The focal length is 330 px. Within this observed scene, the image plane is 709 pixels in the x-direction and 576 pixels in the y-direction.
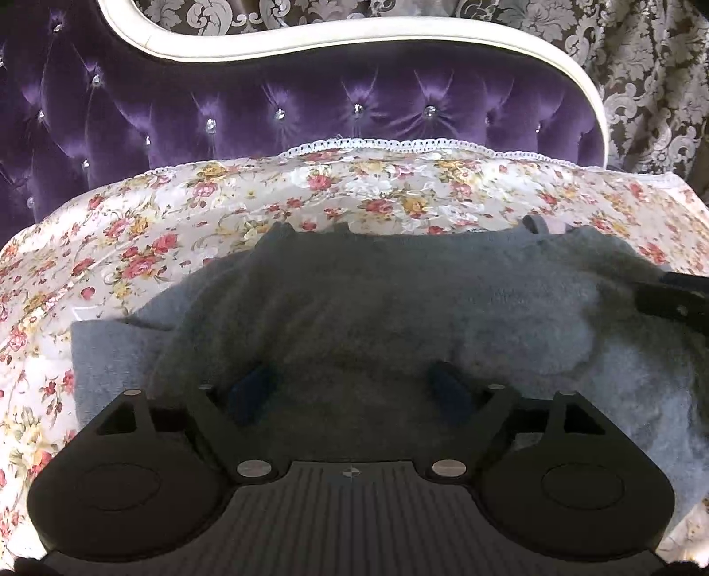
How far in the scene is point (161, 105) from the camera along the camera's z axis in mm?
308

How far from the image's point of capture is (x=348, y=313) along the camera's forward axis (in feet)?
0.505

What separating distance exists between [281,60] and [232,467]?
1.369 feet

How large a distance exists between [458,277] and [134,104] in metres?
0.416

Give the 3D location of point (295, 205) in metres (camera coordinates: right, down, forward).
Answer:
(-0.045, -0.073, 0.261)

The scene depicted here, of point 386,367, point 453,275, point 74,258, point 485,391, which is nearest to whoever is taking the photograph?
point 485,391

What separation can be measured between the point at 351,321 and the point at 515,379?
7.7cm

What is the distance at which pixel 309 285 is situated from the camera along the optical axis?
168 mm

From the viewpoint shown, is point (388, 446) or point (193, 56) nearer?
point (388, 446)

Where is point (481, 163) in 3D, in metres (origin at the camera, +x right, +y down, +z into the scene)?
(0.141, -0.142, 0.316)

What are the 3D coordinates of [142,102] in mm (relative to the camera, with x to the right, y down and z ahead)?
(-257, -240, 297)

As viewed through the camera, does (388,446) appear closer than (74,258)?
Yes

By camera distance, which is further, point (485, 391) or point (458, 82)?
point (458, 82)

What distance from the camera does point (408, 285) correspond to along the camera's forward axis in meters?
0.171

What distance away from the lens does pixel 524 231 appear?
234mm

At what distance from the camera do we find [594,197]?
1.019 ft

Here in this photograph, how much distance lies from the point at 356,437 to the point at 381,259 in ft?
0.357

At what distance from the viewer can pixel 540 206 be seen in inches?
11.01

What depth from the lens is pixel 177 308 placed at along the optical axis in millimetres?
161

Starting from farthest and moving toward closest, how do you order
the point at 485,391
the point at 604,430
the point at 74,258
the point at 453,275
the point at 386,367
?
the point at 74,258 > the point at 453,275 > the point at 386,367 > the point at 485,391 > the point at 604,430

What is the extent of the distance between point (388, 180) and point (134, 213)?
0.788 feet

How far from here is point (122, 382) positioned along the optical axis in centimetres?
11.9

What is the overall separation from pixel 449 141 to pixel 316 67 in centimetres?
19.2
